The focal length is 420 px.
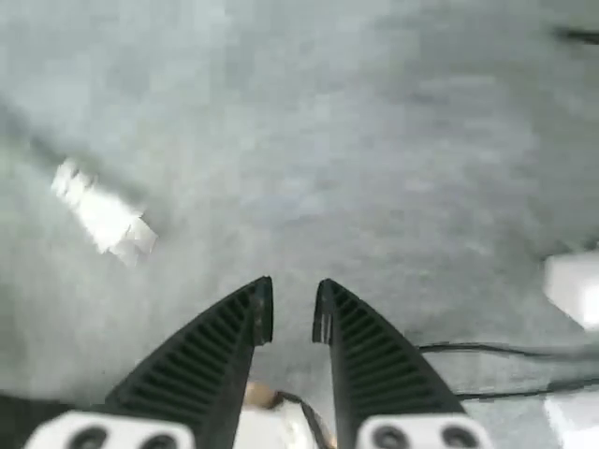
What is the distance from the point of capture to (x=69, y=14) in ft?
0.565

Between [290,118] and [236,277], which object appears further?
[236,277]

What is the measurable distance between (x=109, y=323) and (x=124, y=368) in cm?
3.6

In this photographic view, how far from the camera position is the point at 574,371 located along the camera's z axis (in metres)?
0.247

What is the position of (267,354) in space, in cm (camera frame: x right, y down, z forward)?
(-1.6, 7.9, 25.1)

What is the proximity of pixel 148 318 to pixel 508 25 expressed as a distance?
0.225 metres

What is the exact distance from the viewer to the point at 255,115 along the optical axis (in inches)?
7.36

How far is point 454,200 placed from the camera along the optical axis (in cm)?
20.1

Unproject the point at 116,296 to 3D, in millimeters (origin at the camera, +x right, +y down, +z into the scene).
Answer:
(-99, 43, 237)

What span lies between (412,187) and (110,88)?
141mm

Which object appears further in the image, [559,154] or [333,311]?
[559,154]

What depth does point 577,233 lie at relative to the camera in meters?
0.206

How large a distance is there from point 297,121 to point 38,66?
113mm

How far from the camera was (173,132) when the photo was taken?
7.56 inches

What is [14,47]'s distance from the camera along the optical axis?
0.588 feet

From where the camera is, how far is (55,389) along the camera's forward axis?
0.903 ft

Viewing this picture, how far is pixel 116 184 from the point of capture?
205mm

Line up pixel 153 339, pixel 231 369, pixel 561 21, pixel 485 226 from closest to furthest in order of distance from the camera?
pixel 231 369 < pixel 561 21 < pixel 485 226 < pixel 153 339

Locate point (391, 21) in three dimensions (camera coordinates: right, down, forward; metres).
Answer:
(0.038, -0.078, 0.167)

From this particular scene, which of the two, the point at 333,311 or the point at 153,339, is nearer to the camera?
the point at 333,311

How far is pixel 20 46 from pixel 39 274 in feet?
0.388

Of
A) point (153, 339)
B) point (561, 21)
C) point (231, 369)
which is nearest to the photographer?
point (231, 369)

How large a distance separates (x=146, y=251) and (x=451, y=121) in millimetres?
161
